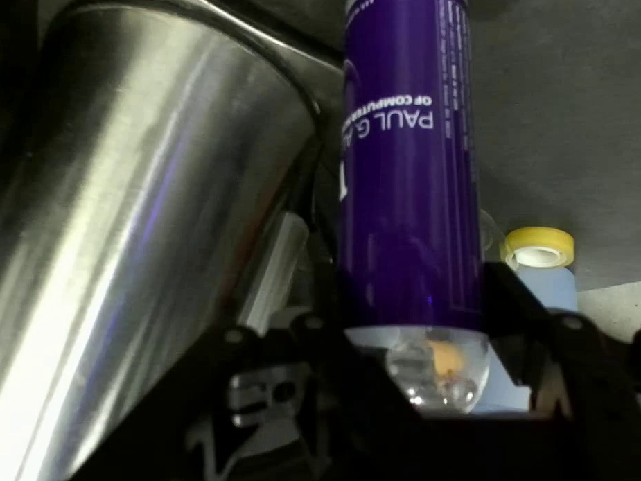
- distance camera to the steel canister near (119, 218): 0.204 m
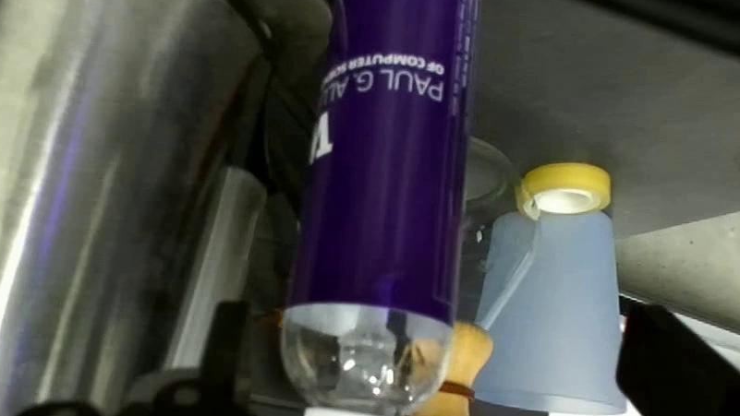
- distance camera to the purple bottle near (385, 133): 0.185 m
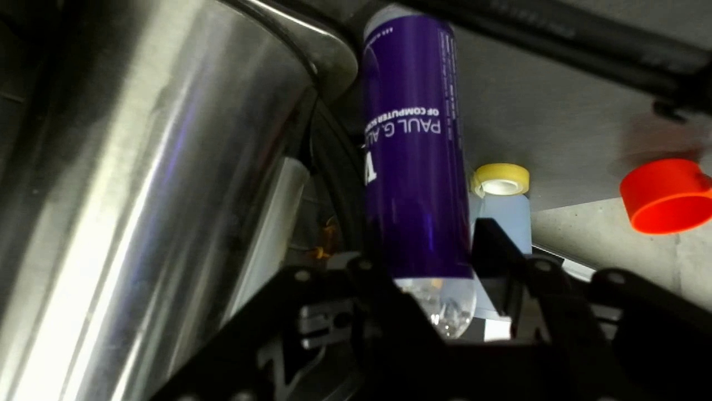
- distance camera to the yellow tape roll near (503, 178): 0.347 m
